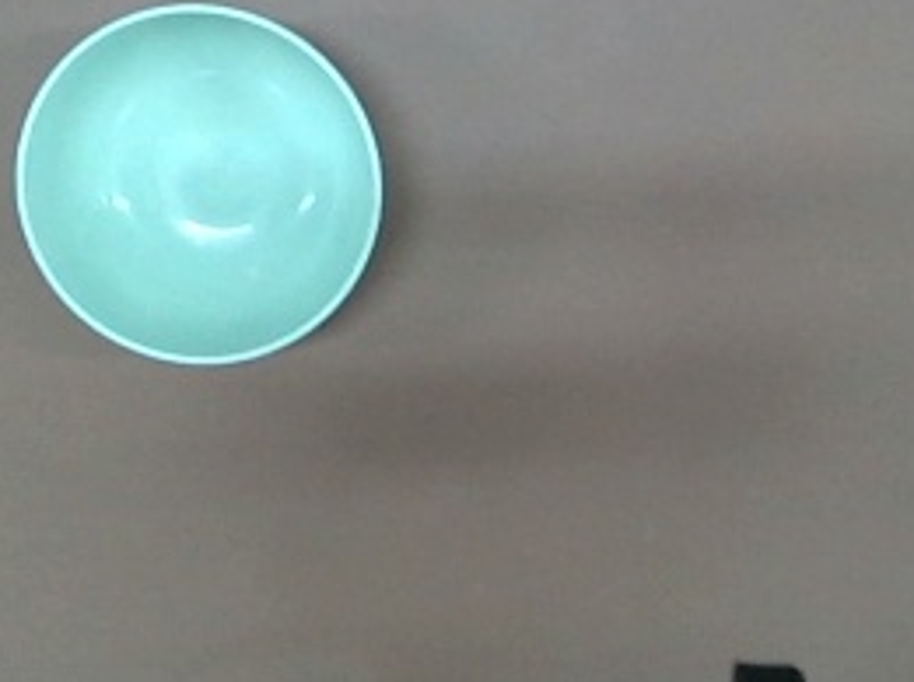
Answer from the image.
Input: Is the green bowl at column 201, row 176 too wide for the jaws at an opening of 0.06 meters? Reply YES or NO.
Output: YES.
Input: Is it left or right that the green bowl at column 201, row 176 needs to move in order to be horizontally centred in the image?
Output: Right.
